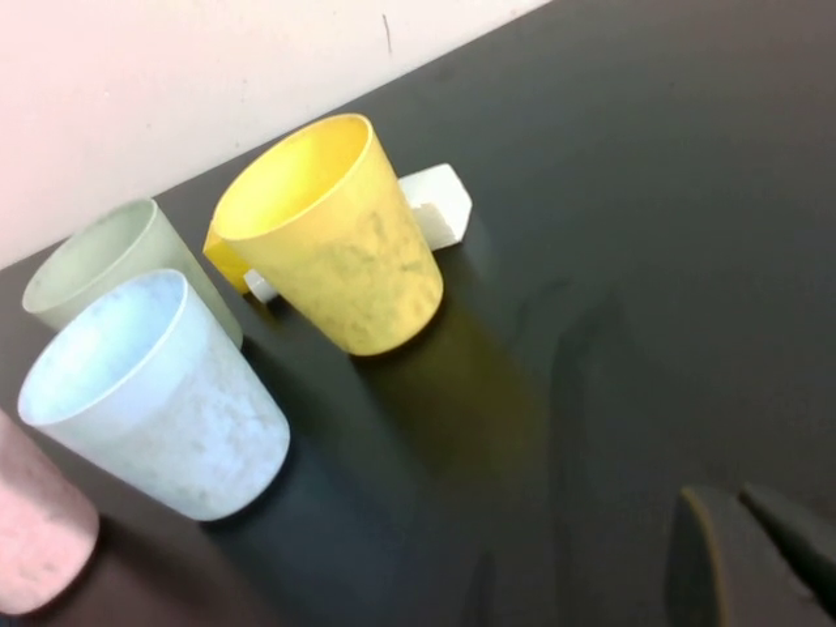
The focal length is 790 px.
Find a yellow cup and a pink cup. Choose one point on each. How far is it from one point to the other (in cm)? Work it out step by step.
Yellow cup: pixel (318, 216), depth ≈ 30.0 cm
Pink cup: pixel (47, 519), depth ≈ 33.8 cm
Offset in the image plane ≈ 17.2 cm
Depth offset = 33.8 − 30.0 = 3.8 cm
Distance = √(offset in the image plane² + depth offset²) = √(17.2² + 3.8²) = 17.6 cm
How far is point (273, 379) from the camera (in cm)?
38.1
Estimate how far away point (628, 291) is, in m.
0.297
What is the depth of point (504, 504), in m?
0.258
